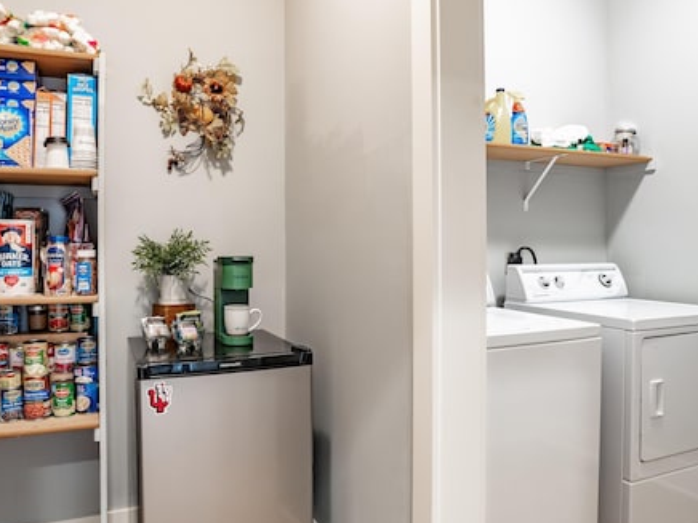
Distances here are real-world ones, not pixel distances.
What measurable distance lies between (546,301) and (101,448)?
1942 millimetres

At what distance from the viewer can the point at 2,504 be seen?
2028 millimetres

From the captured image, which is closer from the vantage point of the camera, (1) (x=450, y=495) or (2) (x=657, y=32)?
(1) (x=450, y=495)

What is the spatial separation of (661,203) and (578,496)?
5.20 ft

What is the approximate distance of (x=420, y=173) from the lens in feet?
4.64

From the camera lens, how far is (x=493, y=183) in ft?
9.12

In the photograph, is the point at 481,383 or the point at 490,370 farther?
the point at 490,370

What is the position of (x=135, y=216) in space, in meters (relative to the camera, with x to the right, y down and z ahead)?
(-0.83, -0.18, 2.18)

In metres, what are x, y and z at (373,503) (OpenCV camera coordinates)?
(0.07, 0.71, 1.68)

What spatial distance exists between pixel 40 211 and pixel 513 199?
2.09 m

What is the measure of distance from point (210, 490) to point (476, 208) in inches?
44.7

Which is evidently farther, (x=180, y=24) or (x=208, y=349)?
(x=180, y=24)

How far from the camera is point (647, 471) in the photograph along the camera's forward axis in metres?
2.16

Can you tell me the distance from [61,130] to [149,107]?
1.49 feet

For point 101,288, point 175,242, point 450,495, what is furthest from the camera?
point 175,242

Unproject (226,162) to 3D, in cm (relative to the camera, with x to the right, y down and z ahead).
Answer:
(-51, -41, 232)

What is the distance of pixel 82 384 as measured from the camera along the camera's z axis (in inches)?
71.6

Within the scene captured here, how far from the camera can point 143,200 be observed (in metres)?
2.20

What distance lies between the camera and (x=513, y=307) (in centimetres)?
265

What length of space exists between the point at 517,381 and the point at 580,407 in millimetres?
301

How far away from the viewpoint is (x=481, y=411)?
1428 mm

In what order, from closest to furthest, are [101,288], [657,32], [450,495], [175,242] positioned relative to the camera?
[450,495]
[101,288]
[175,242]
[657,32]

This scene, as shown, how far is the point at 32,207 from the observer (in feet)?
6.59
